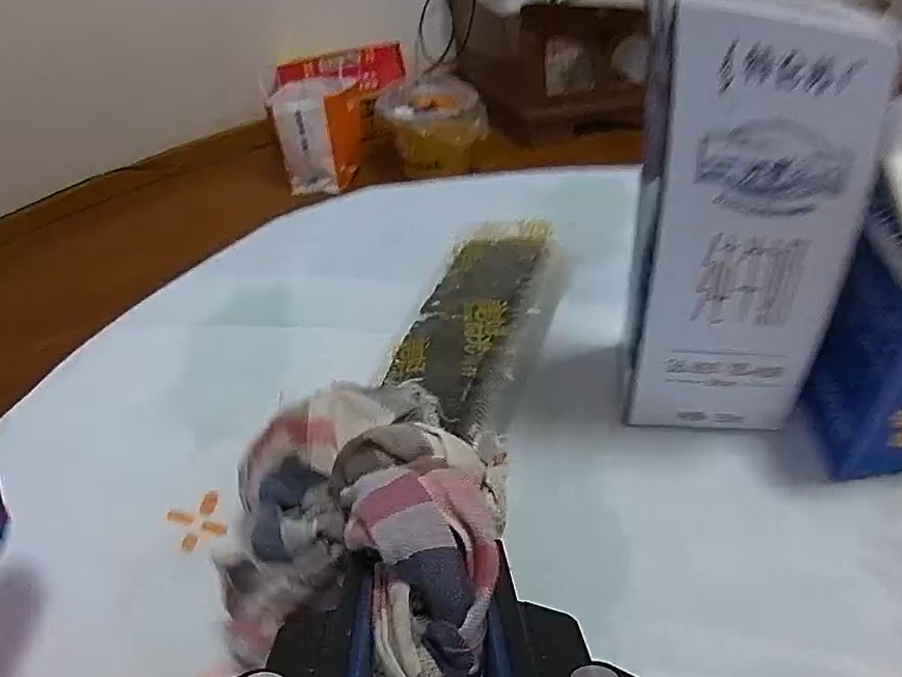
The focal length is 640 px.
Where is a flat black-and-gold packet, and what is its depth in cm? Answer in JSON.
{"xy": [477, 337], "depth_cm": 20.7}
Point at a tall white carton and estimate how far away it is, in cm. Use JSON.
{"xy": [758, 223], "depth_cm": 13.7}
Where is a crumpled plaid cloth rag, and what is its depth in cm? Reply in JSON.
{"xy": [384, 514], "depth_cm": 10.9}
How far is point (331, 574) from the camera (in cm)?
12.0
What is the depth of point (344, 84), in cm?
143.3
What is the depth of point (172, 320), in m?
0.250
